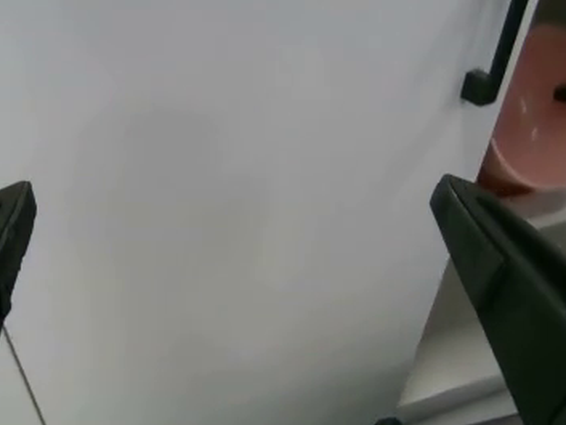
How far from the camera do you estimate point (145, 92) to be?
279 mm

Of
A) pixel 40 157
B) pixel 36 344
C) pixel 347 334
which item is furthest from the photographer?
pixel 347 334

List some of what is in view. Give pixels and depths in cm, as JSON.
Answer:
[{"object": "closed cabinet door", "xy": [202, 174], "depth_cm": 32.8}]

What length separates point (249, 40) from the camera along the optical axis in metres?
0.290

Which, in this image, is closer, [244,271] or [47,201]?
[47,201]

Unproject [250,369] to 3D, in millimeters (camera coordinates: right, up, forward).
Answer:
(-29, -142, 474)

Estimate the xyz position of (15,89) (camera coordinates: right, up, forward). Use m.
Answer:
(-0.132, 0.062, 0.247)

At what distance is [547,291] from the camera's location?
101mm

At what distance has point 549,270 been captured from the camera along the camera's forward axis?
0.357 ft

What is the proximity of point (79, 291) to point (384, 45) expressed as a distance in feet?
0.814

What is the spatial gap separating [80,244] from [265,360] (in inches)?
8.81

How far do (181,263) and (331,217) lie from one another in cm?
11.7

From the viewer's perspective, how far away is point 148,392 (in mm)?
428

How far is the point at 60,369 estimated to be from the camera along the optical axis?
1.211 ft

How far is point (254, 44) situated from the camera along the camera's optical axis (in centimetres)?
29.3

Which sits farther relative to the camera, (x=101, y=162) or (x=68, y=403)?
(x=68, y=403)

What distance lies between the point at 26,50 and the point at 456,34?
259 mm

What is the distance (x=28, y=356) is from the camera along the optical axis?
34.9 centimetres
